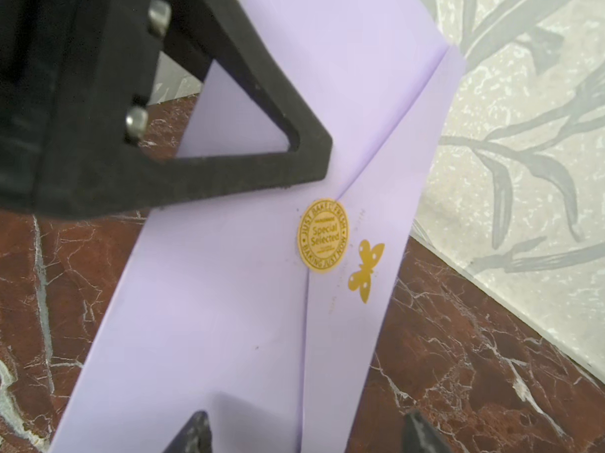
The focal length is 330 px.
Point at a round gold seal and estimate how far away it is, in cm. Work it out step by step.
Location: (323, 226)
Endpoints: (323, 199), (323, 271)
Size in the image = 271 − 199 = 72 px
True size ≈ 2.5 cm
Depth = focal length × true size ÷ size in the image = 330 × 2.5 ÷ 72 = 11.5 cm
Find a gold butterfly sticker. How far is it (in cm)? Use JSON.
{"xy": [360, 282], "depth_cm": 13.8}
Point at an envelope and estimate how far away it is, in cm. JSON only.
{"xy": [234, 334], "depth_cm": 10.6}
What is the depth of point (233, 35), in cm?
8.4
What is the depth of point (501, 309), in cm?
47.3
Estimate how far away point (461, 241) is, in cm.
52.1
